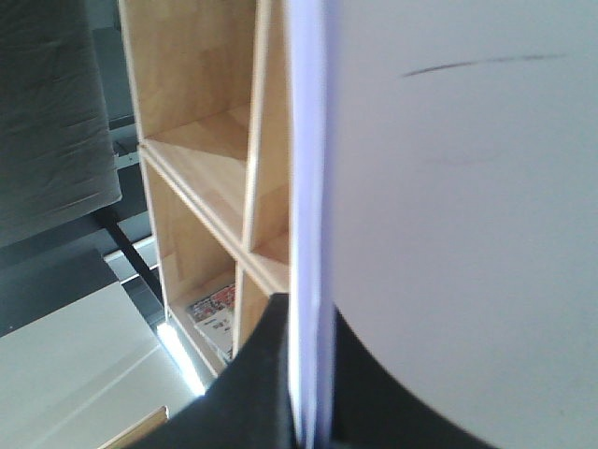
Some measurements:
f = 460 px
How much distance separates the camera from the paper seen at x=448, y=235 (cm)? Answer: 22.5
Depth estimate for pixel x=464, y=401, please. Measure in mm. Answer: 224
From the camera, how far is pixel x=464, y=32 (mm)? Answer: 186
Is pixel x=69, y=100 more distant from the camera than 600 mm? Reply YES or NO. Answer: YES.
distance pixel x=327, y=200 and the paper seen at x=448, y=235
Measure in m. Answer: 0.067
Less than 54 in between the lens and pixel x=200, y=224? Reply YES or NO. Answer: YES.
